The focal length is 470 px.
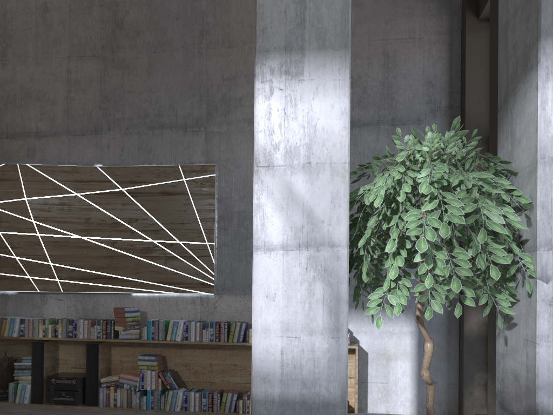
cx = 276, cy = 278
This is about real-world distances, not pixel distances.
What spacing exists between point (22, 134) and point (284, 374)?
17.9 feet

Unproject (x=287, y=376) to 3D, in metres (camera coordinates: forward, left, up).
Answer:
(2.00, -0.04, -0.41)

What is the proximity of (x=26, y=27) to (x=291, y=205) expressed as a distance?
5.73 metres

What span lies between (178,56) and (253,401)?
490 cm

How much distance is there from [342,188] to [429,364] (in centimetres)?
90

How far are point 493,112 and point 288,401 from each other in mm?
3420

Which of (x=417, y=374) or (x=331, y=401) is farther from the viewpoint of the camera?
(x=417, y=374)

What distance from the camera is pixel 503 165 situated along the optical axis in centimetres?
219

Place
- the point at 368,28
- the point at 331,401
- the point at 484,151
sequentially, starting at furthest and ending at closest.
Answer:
the point at 368,28 → the point at 484,151 → the point at 331,401

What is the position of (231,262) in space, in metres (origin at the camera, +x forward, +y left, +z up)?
(5.51, 0.53, 0.19)

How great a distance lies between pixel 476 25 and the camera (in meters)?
5.01

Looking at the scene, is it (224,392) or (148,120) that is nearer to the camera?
(224,392)

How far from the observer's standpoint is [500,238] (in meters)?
1.94

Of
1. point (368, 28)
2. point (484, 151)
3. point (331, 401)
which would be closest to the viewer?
point (331, 401)

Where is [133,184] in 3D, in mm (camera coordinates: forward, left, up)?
(5649, 1710, 1125)

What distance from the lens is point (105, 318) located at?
571 cm

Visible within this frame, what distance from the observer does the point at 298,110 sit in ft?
6.58

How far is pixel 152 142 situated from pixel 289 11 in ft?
13.1

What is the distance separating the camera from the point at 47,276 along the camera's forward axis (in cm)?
569

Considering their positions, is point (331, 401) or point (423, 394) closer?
point (331, 401)

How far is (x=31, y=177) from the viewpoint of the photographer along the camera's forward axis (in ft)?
18.4

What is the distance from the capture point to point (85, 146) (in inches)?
227

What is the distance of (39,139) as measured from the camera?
584 cm
